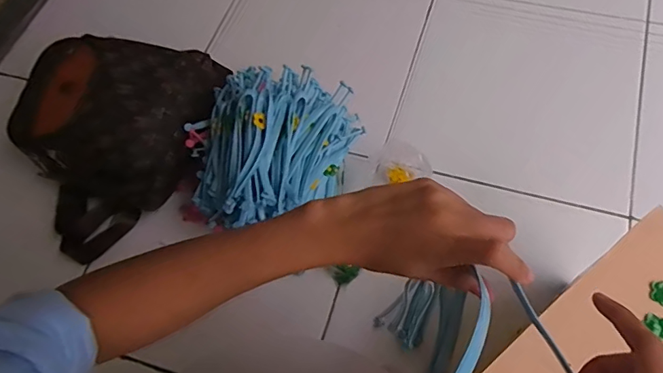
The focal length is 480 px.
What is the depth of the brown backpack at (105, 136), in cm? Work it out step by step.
Edge pixels: (86, 34), (86, 265)
Actual size ≈ 36.8 cm
Size in pixels = 265 - 34 = 231 px
Distance = focal length · actual size / size in pixels = 480 · 36.8 / 231 = 76.5 cm
